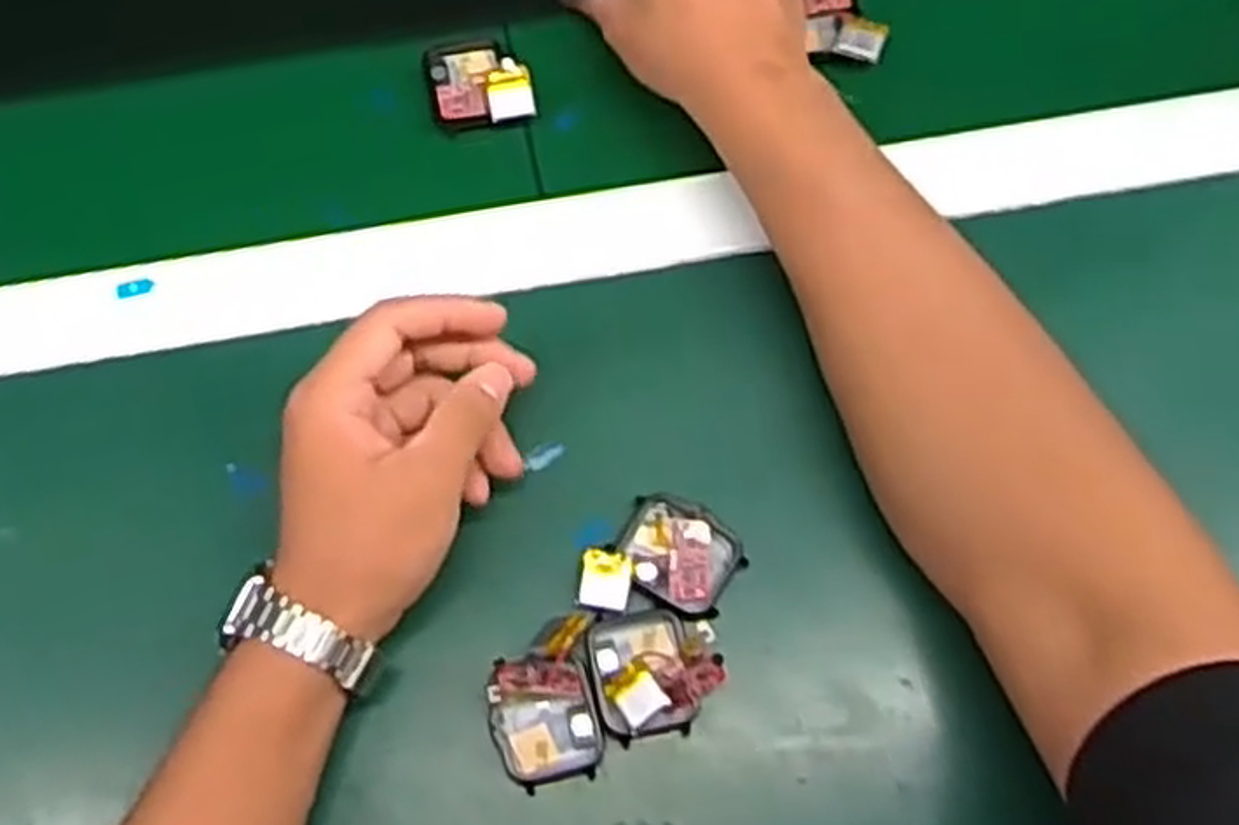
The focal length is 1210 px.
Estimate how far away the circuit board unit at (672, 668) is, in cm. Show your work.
Opposite edges: (588, 676), (726, 676)
True span ≈ 5.1 cm
Apparent span = 726 - 588 = 138 px
Depth = focal length · true span / apparent span = 1210 · 5.1 / 138 = 44.7 cm
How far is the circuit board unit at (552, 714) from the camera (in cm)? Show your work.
Opposite edges: (524, 654), (559, 781)
True span ≈ 4.9 cm
Apparent span = √((559 - 524)² + (781 - 654)²) = 132 px
Depth = focal length · true span / apparent span = 1210 · 4.9 / 132 = 44.9 cm
